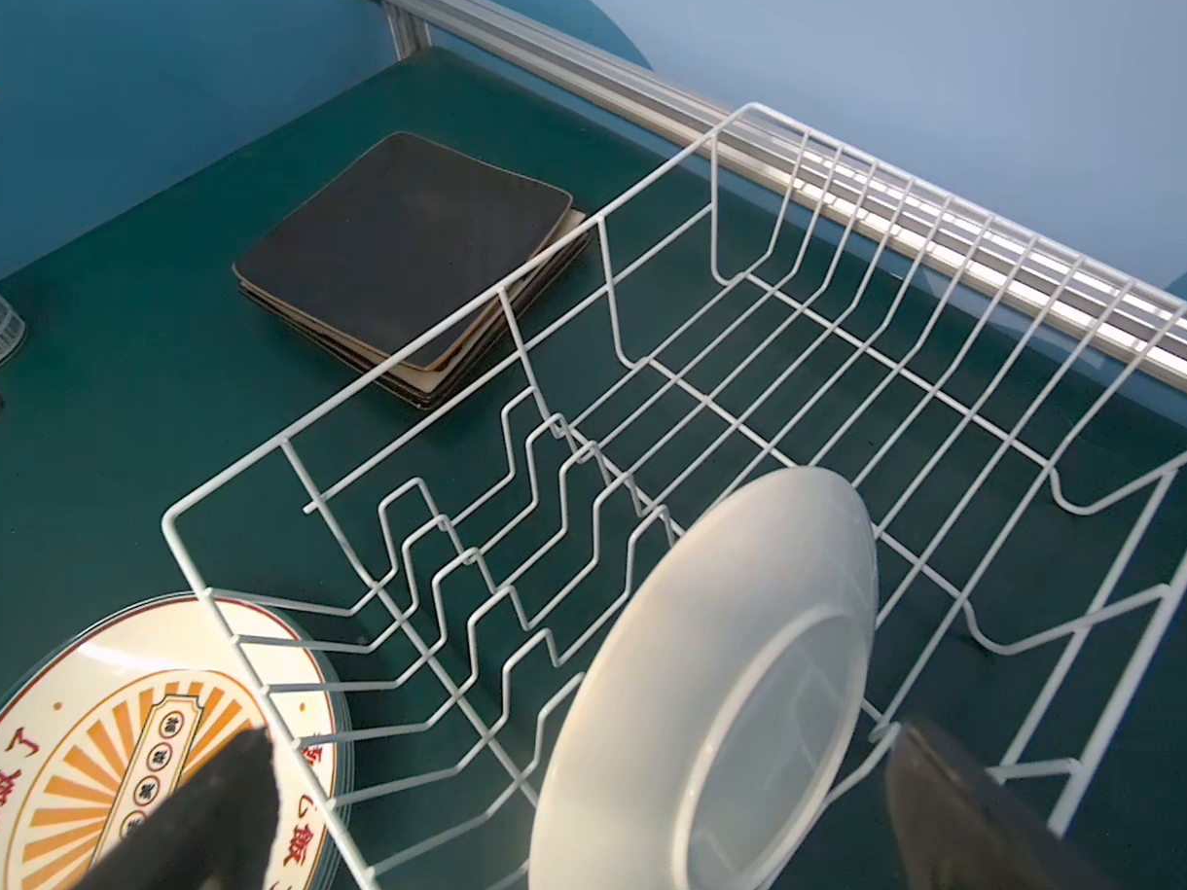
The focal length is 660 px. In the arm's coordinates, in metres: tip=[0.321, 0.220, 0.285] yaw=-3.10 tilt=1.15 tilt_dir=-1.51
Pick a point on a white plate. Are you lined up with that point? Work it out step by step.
White plate: pixel (709, 726)
Where the gripper would land if lowered vertically: (579, 855)
Error right in the picture: about 0.040 m
Error up in the picture: about 0.029 m
Picture right, in the arm's axes = (cos(yaw), sin(yaw)) = (cos(-3.10), sin(-3.10)) = (-0.999, -0.042)
Picture up, in the arm's axes = (-sin(yaw), cos(yaw)) = (0.042, -0.999)
Move = error right * picture right + error up * picture up = 0.040 * (-0.999, -0.042) + 0.029 * (0.042, -0.999) = (-0.039, -0.031) m
Target = tip + move = (0.321, 0.220) + (-0.039, -0.031) = (0.282, 0.189) m
Length of the move = sqrt((-0.039)^2 + (-0.031)^2) = 0.050 m
Lined up (within 0.02 m)? 0.050 >= 0.02, so no
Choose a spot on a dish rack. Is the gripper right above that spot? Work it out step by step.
Dish rack: pixel (807, 312)
Where the gripper would land if lowered vertically: (579, 855)
Error right in the picture: about 0.173 m
Error up in the picture: about 0.324 m
Picture right, in the arm's axes = (cos(yaw), sin(yaw)) = (cos(-3.10), sin(-3.10)) = (-0.999, -0.042)
Picture up, in the arm's axes = (-sin(yaw), cos(yaw)) = (0.042, -0.999)
Move = error right * picture right + error up * picture up = 0.173 * (-0.999, -0.042) + 0.324 * (0.042, -0.999) = (-0.159, -0.331) m
Target = tip + move = (0.321, 0.220) + (-0.159, -0.331) = (0.162, -0.111) m
Length of the move = sqrt((-0.159)^2 + (-0.331)^2) = 0.367 m
Lined up (within 0.02 m)? 0.367 >= 0.02, so no
